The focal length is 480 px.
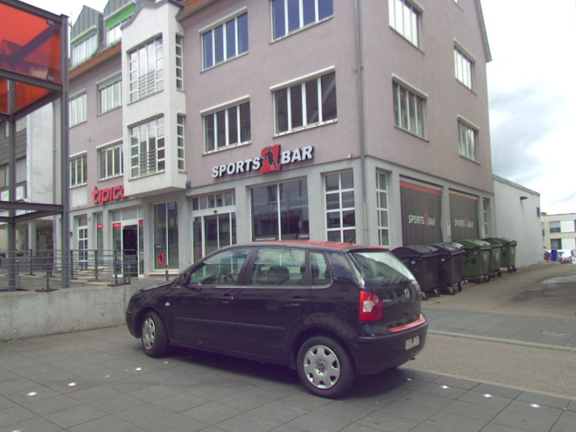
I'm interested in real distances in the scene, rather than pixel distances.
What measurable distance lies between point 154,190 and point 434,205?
400 inches

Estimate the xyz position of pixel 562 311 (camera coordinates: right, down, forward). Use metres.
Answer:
(5.88, 2.02, 10.80)

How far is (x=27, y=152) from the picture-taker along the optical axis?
26177 mm

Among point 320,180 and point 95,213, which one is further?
point 95,213

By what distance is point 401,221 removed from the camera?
14.7 m

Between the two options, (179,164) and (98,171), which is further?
(98,171)

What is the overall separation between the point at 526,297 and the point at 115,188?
15869 millimetres

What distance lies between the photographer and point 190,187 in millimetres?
17496

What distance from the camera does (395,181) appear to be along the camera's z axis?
14.5 metres

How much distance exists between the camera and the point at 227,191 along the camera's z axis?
16856 mm

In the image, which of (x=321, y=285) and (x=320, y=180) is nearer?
(x=321, y=285)

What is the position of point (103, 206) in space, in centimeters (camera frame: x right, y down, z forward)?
(-835, -43, 2100)

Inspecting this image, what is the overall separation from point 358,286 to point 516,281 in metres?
15.0

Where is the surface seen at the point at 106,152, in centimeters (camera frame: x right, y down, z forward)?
(-831, -285, 2129)

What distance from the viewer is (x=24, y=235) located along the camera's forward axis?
104ft

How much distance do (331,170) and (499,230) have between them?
12655mm

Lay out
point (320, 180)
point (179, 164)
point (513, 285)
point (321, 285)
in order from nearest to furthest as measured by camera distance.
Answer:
1. point (321, 285)
2. point (320, 180)
3. point (513, 285)
4. point (179, 164)

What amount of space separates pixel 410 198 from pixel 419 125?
2.88 metres

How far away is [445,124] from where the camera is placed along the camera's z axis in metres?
18.3

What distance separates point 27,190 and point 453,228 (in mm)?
22387

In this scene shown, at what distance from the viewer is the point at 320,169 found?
14.1m

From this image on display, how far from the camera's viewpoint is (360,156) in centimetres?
1335

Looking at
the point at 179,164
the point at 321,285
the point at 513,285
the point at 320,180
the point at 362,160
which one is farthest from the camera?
the point at 179,164
